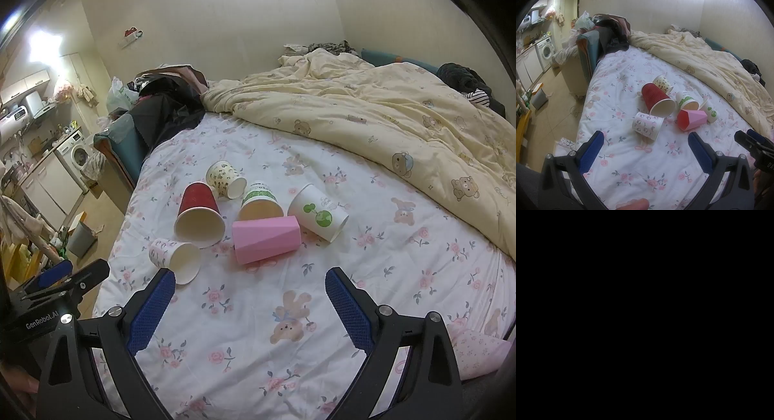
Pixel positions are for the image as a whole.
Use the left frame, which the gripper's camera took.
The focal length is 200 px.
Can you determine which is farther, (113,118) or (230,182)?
(113,118)

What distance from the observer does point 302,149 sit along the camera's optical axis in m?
0.479

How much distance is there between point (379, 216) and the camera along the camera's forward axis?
291 mm

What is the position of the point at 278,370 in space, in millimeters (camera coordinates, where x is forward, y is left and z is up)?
(184, -34, -187)

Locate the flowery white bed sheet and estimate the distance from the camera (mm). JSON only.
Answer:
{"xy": [258, 323], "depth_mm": 239}

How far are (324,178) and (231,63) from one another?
141.7cm

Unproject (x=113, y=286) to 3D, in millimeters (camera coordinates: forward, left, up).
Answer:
(314, 278, -146)

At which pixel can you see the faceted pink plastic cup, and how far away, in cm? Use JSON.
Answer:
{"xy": [266, 239], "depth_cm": 27.8}

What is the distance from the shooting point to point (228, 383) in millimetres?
178

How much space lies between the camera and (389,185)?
32.5cm

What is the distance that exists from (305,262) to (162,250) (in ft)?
0.726

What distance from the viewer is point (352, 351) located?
0.566 feet

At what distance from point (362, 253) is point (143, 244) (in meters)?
0.423

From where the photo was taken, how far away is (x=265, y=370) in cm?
18.5

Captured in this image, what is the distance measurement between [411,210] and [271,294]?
0.950 feet

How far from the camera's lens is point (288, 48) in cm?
113.4

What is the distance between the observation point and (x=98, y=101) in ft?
6.904

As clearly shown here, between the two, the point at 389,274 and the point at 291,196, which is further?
the point at 291,196

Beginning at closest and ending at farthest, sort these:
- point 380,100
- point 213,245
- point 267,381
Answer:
point 267,381, point 213,245, point 380,100
